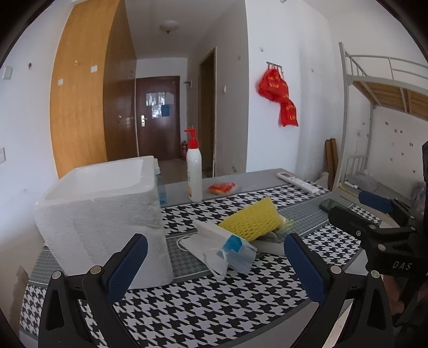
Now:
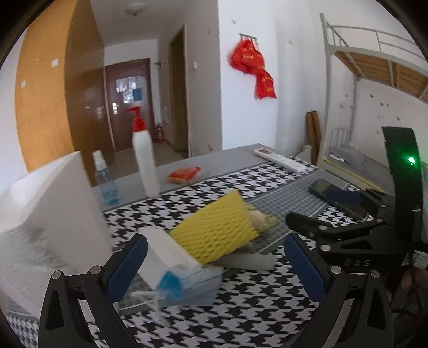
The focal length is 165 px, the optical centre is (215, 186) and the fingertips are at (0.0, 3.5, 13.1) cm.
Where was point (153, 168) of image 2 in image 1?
[200, 179]
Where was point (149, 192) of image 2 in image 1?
[193, 198]
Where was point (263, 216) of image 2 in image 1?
[285, 219]
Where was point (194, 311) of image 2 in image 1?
[234, 279]
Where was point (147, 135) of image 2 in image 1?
[198, 152]
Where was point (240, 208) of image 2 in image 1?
[271, 209]
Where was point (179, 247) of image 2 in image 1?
[228, 232]
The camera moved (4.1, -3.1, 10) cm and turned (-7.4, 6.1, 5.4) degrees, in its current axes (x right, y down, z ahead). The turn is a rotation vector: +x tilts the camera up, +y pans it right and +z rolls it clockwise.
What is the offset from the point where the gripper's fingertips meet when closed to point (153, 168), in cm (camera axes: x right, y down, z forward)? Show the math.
Same point in image 1: (200, 179)
Lens distortion: too large to triangulate
Estimated depth: about 32.5 cm
Right of the camera: about -12.9 cm
Down from the camera: about -3.8 cm
Offset = (right, down, depth) - fingertips = (-12.9, -3.8, 32.5) - (0.0, 3.5, 13.1) = (-12.9, -7.3, 19.4) cm
Between the fingers? no
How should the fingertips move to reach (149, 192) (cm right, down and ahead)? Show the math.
Same point in image 1: (193, 198)
Lens distortion: too large to triangulate
Estimated depth: about 34.0 cm
Right of the camera: about -14.4 cm
Down from the camera: about 1.4 cm
Offset = (right, down, depth) - fingertips = (-14.4, 1.4, 34.0) - (0.0, 3.5, 13.1) = (-14.4, -2.1, 20.9) cm
Between the fingers? no
